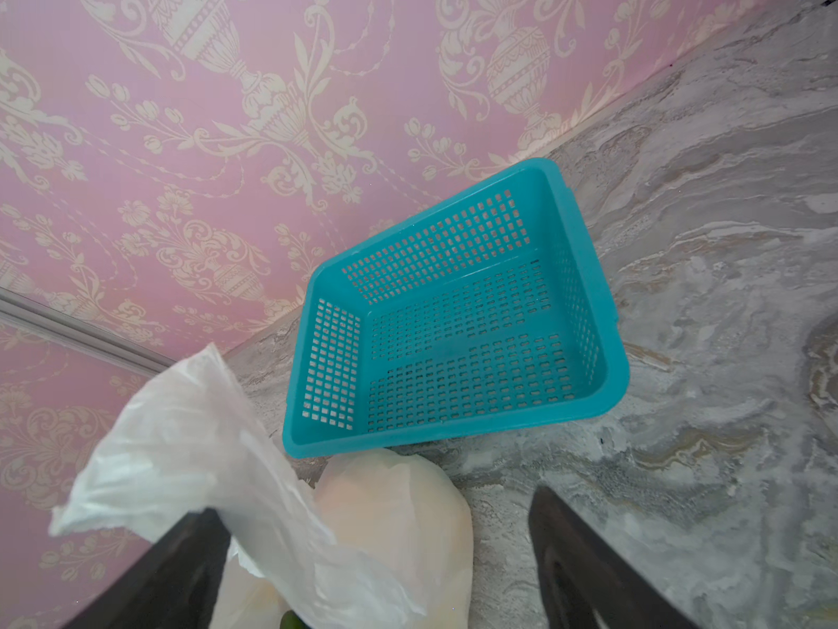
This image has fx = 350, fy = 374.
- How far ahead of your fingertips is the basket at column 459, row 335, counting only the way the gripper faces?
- about 13.6 inches
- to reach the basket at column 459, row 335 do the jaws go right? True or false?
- true
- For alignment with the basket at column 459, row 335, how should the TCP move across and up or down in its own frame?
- right by 4.4 inches, down by 6.1 inches
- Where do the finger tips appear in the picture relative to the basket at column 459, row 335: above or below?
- below
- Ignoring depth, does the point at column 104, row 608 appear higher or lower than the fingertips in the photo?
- lower
